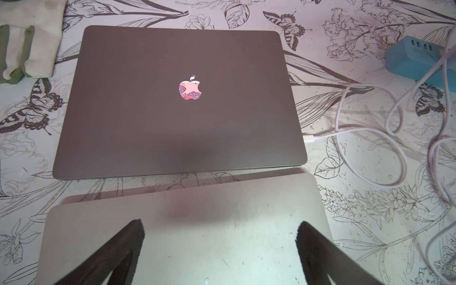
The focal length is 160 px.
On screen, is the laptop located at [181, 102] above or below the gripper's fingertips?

above

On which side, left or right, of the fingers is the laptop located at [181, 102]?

left

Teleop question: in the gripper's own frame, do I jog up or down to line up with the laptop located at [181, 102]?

up

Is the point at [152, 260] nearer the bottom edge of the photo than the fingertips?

yes

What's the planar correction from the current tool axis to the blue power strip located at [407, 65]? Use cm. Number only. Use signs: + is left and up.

[-31.3, 7.0]

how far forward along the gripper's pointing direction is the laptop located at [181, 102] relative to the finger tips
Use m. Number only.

0.152

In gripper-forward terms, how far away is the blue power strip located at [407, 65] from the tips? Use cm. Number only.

22.8

